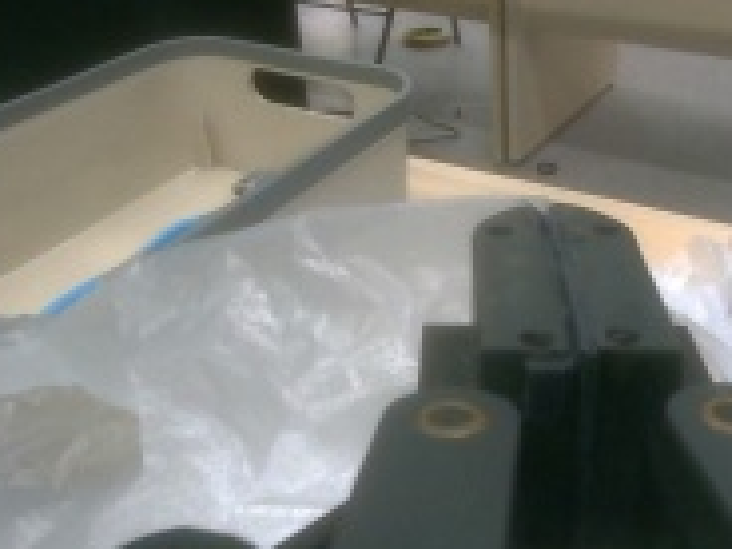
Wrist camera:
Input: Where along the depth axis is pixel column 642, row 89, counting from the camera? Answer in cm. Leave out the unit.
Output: 228.5
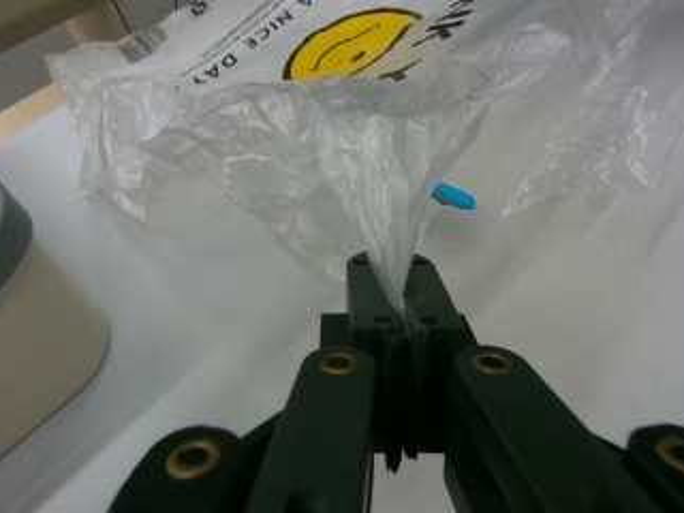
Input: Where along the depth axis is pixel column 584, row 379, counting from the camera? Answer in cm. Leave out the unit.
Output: 18.6
